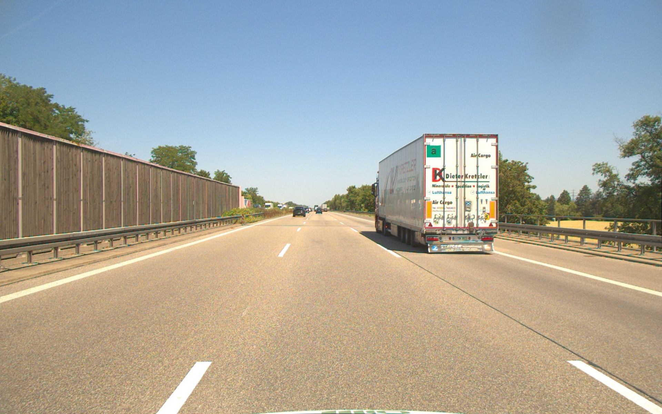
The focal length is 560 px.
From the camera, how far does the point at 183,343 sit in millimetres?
6314

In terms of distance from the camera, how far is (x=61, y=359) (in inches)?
221

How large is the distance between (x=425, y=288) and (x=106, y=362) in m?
6.62

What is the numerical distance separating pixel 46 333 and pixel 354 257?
11.2 metres

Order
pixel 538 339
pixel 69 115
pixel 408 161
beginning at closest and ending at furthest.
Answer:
pixel 538 339 → pixel 408 161 → pixel 69 115

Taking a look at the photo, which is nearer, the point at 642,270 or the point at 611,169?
the point at 642,270

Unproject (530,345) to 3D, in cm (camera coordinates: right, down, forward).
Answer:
(221, 154, 635)

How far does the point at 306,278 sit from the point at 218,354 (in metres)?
6.25

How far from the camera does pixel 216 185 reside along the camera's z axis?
44891 millimetres

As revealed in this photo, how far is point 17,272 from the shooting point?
39.0ft

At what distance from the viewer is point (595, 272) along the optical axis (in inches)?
532

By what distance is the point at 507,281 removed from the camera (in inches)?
472

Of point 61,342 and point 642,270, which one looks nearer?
point 61,342

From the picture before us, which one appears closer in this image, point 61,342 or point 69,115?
point 61,342

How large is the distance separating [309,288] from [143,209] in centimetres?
1744

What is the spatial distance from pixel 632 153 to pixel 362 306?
63495 millimetres

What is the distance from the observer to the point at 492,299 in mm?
9497

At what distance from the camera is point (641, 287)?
438 inches

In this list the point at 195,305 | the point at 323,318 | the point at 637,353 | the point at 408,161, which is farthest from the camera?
the point at 408,161

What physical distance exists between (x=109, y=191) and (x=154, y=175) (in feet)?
20.4

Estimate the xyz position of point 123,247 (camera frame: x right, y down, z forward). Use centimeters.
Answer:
(-742, 144, 1936)

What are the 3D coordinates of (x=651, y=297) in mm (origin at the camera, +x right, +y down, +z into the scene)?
(5626, 1601, 9944)

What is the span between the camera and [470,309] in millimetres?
8495
